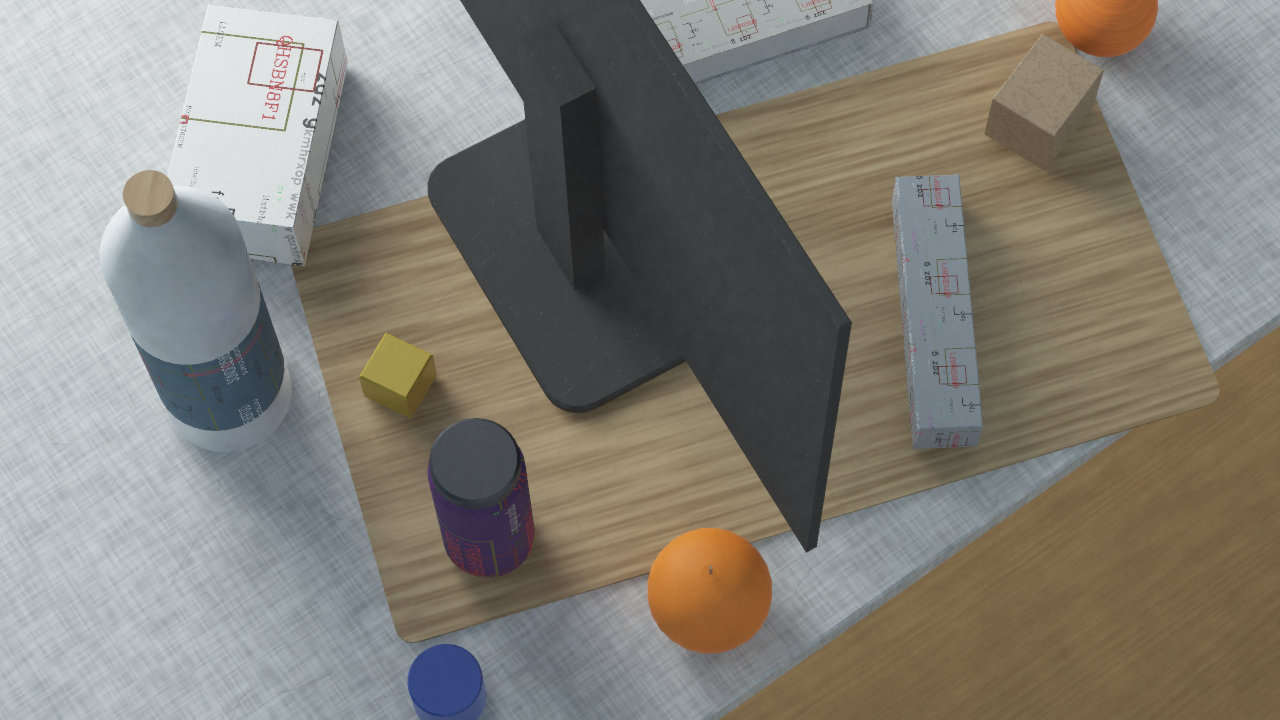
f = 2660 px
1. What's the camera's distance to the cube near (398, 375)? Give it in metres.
1.81 m.
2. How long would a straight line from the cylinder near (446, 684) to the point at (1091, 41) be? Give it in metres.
0.65 m.
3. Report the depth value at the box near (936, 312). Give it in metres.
1.83 m.
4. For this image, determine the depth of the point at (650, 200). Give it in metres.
1.64 m.
